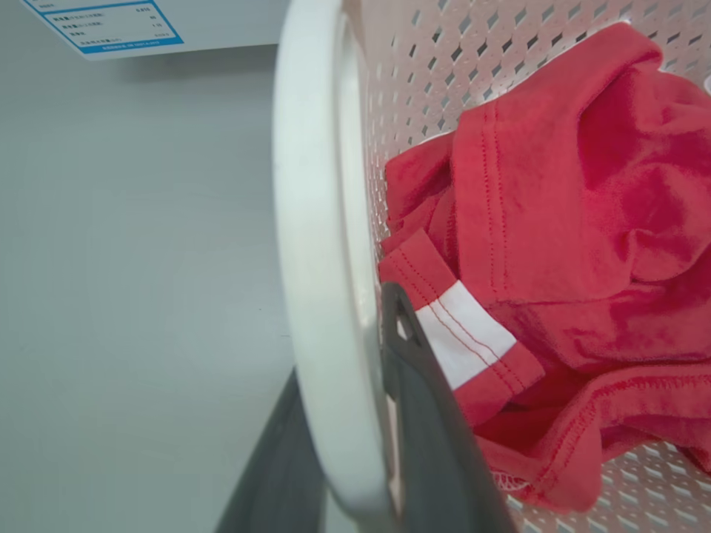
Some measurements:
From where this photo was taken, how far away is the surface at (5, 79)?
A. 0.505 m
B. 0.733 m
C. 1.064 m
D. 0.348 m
D.
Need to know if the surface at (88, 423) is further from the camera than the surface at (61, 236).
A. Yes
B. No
B.
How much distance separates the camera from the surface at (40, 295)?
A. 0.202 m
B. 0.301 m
B.
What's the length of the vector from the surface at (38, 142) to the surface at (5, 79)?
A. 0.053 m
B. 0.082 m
B.
